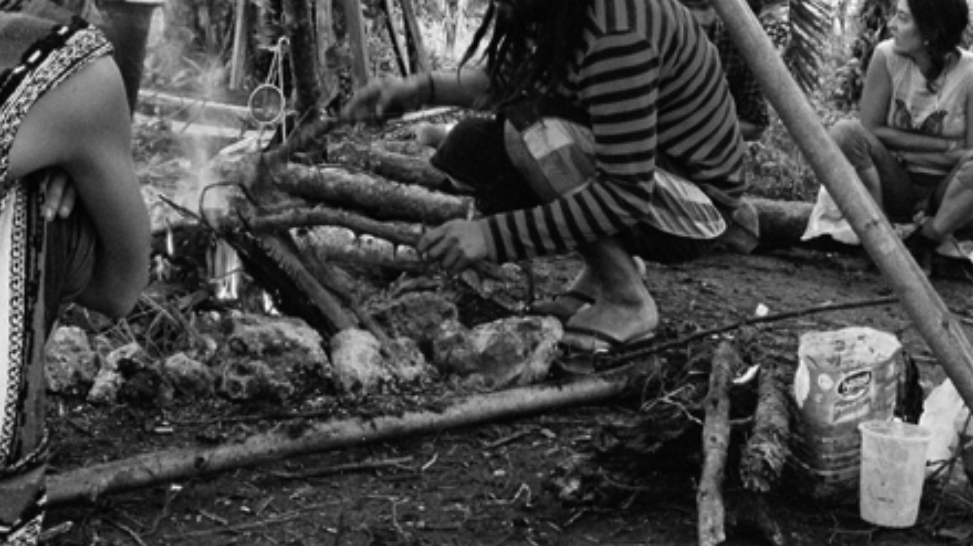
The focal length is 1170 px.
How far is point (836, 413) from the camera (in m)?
2.41
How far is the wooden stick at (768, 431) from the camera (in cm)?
235.7
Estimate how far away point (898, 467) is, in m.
2.33
